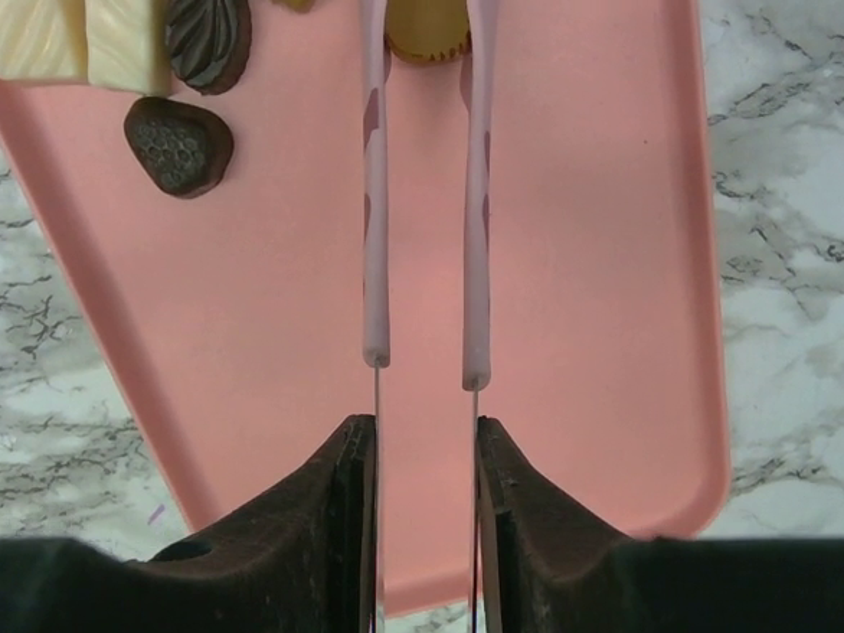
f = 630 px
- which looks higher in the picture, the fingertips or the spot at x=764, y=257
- the spot at x=764, y=257
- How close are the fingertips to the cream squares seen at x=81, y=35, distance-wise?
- 15.4 centimetres
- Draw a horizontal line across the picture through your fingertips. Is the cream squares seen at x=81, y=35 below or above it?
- above
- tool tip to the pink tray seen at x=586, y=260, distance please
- 11.2 centimetres
